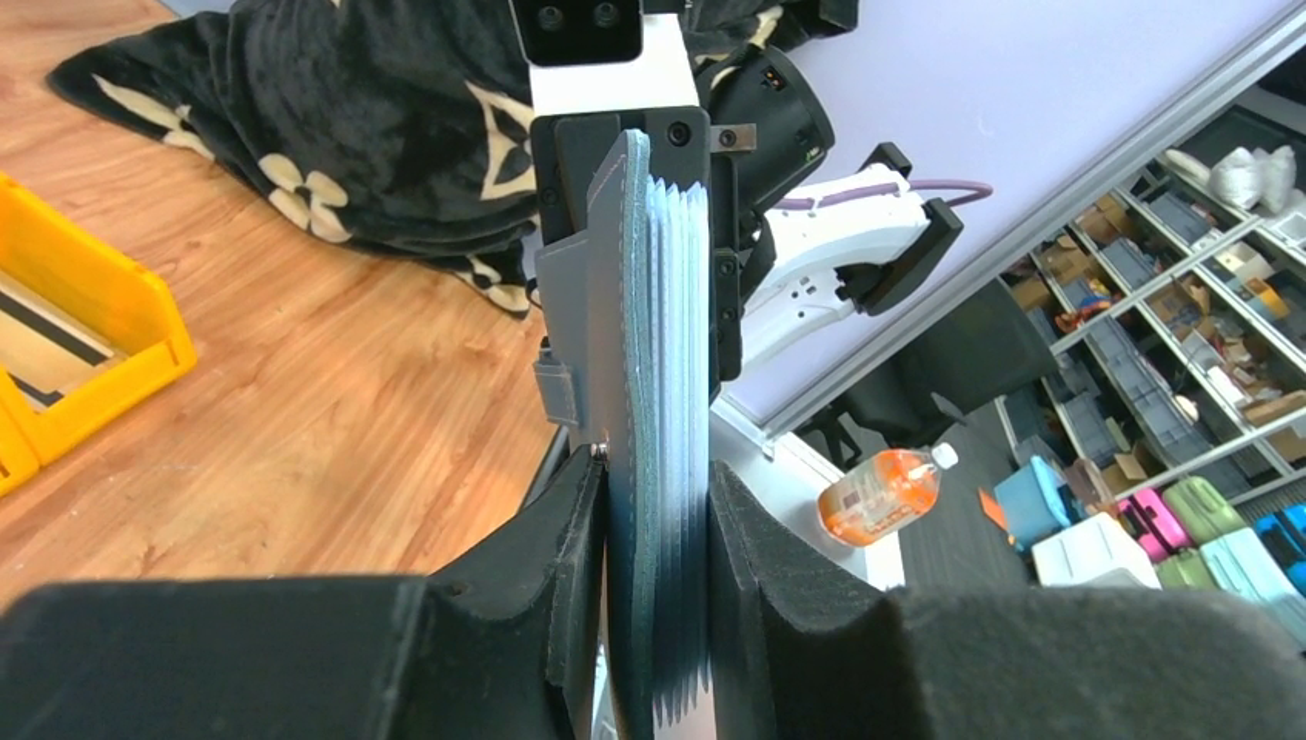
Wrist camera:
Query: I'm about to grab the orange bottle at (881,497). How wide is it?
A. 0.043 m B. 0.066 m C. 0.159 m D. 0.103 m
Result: D
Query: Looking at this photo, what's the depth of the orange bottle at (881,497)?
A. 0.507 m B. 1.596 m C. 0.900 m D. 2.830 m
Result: C
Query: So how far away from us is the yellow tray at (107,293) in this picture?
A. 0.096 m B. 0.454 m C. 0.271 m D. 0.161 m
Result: B
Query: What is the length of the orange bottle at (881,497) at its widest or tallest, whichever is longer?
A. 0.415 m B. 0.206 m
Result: B
